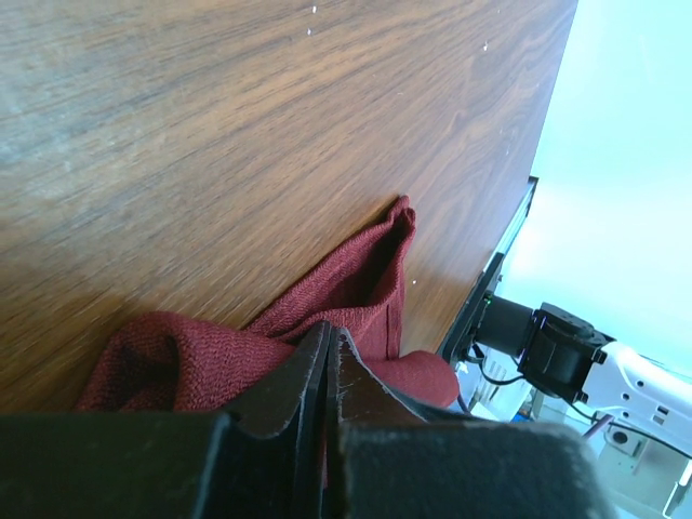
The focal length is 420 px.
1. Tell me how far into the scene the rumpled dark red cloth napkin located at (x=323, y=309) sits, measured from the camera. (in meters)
roughly 0.159 m
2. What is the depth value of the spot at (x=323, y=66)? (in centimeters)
roughly 11.5 cm
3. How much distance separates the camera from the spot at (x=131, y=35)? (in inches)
roughly 2.7 in
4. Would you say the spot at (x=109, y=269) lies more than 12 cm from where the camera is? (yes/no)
no
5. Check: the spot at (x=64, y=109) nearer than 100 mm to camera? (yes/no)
yes
